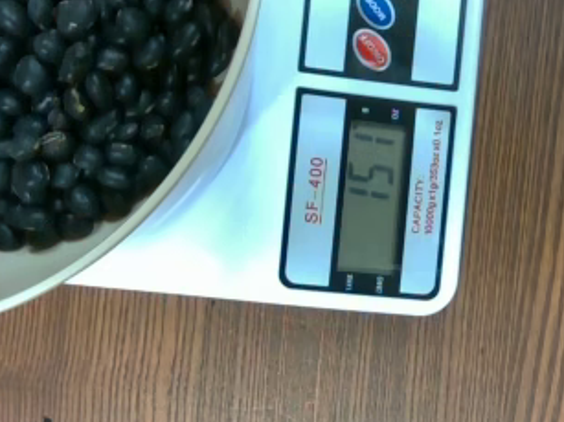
<question>Moving the display away from the photo's centre by pulling: which side is the puller on, right or left?</question>
<answer>right</answer>
<question>Would a gripper starting at the right edge of the image have more or less risk of hitting the display than one at the left edge?</question>
<answer>more</answer>
